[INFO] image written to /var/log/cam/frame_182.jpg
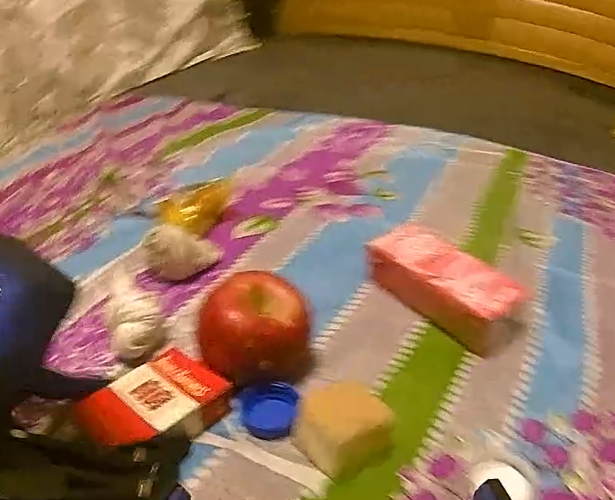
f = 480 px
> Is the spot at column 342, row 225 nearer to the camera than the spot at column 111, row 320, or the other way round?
The spot at column 111, row 320
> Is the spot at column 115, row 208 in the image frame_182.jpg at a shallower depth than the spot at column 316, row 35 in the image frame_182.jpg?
Yes
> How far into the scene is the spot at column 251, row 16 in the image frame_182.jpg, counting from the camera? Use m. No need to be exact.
1.68 m
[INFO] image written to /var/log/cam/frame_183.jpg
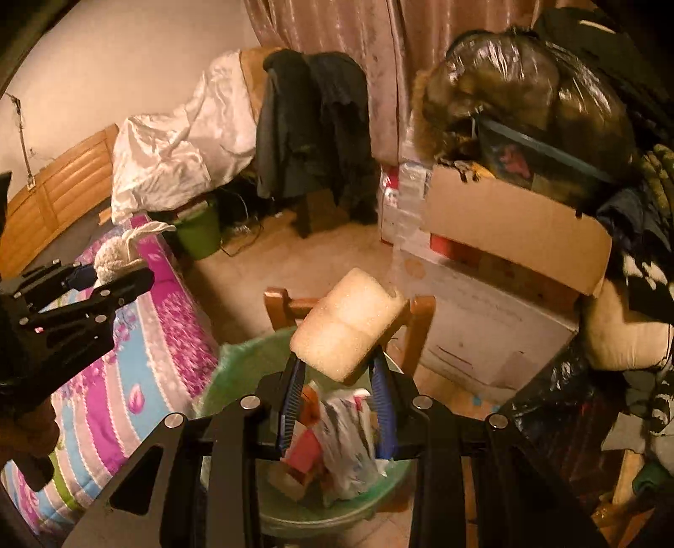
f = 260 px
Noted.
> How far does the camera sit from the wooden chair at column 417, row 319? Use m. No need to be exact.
0.36 m
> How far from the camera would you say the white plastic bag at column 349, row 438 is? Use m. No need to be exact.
0.27 m
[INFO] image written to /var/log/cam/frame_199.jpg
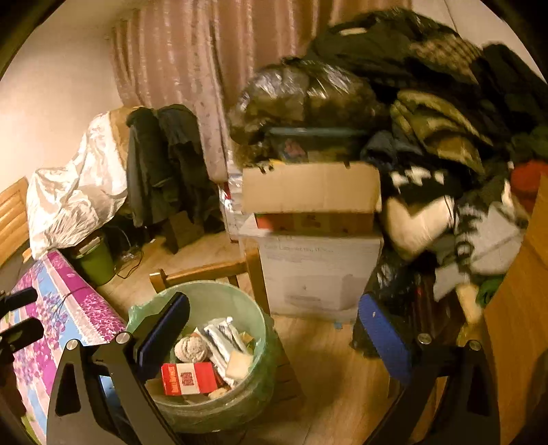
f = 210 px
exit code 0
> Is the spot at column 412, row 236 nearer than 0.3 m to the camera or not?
No
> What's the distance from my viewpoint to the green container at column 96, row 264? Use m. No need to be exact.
1.06 m
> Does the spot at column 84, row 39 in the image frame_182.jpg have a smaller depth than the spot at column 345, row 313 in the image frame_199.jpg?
No
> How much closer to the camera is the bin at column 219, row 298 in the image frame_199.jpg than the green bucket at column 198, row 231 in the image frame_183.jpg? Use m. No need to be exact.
0.90 m
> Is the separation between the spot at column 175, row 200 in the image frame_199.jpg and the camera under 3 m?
Yes
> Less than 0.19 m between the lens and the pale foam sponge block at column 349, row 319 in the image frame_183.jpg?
Yes
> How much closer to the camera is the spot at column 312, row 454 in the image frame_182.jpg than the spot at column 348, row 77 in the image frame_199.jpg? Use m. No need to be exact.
0.14 m
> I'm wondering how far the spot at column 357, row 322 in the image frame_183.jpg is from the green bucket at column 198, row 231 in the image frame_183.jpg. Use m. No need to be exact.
1.45 m
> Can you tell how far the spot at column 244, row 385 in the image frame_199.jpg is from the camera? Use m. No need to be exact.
0.21 m
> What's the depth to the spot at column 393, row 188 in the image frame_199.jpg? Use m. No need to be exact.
0.51 m
